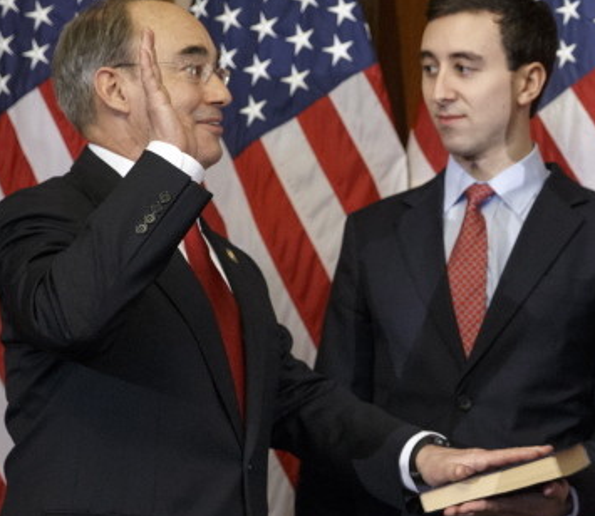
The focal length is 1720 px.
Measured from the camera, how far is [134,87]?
2646mm

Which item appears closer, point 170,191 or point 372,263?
point 170,191

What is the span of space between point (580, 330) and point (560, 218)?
0.21 metres

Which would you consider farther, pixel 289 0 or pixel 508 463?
pixel 289 0

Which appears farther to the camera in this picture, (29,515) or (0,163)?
(0,163)

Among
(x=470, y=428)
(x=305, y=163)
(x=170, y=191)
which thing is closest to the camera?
(x=170, y=191)

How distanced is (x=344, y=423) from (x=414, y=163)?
1039 millimetres

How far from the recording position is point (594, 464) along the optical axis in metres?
2.75

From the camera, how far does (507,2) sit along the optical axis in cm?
322

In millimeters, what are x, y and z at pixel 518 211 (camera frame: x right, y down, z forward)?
(402, -84, 3114)

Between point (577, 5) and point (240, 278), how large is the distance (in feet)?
4.49

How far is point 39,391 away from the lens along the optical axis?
2.46 meters

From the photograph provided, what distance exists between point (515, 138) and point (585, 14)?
67cm

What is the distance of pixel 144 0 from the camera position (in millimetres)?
2765

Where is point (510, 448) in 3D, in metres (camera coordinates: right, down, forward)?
(0.34, 0.30, 2.72)

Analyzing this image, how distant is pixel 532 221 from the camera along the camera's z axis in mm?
3028

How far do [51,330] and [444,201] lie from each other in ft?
3.48

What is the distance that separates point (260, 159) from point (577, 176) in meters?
0.68

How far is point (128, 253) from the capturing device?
7.47ft

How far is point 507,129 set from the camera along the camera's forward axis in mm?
3151

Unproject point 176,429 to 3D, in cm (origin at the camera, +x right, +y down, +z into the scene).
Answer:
(-17, 24, 243)

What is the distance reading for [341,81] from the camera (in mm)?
3779

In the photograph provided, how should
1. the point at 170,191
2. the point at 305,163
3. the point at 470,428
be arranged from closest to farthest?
the point at 170,191 → the point at 470,428 → the point at 305,163
